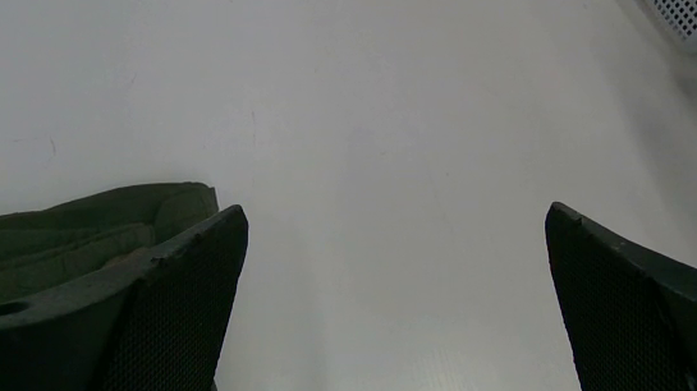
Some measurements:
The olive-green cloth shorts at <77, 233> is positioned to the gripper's left.
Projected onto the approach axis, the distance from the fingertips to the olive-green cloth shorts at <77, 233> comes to 107 mm.
